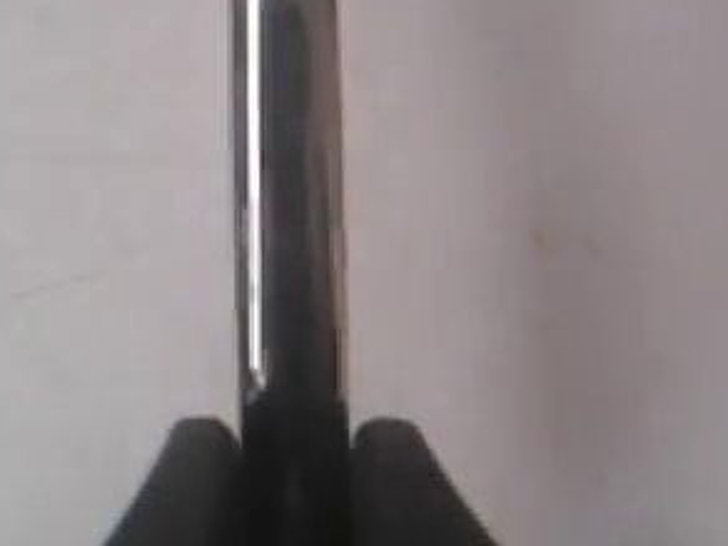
**Question:** What distance separates the spot at pixel (x=355, y=88) from the camera?
a. 23.9 cm b. 14.8 cm
**Answer:** b. 14.8 cm

**Question:** Along the viewing direction, how far away is the spot at pixel (x=23, y=405)?
a. 7.2 cm b. 15.2 cm
**Answer:** b. 15.2 cm

**Question:** How far does the spot at pixel (x=315, y=502) lie from the point of view of this shot?
a. 52.5 cm b. 24.4 cm c. 113.0 cm d. 11.3 cm
**Answer:** d. 11.3 cm

